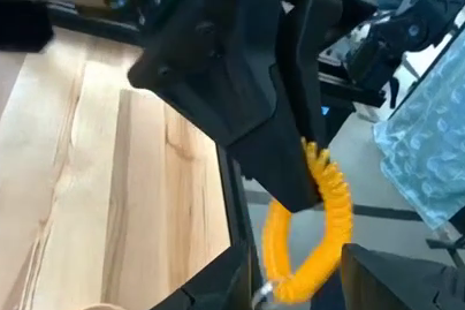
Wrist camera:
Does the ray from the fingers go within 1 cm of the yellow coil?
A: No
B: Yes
A
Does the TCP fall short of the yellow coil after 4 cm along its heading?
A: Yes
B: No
B
